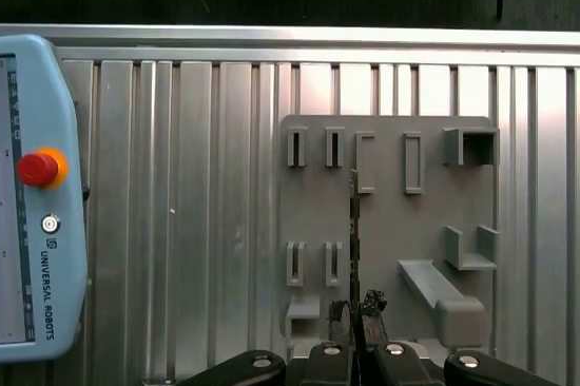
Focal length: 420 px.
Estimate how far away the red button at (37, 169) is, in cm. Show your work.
True span ≈ 2.8 cm
Edges: (37, 153), (37, 186)
Span in the image = 186 - 153 = 33 px
Distance = focal length * true span / span in the image = 420 * 2.8 / 33 = 35.6 cm
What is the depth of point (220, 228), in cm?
41.1
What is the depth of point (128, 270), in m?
0.41
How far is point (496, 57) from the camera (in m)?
0.42
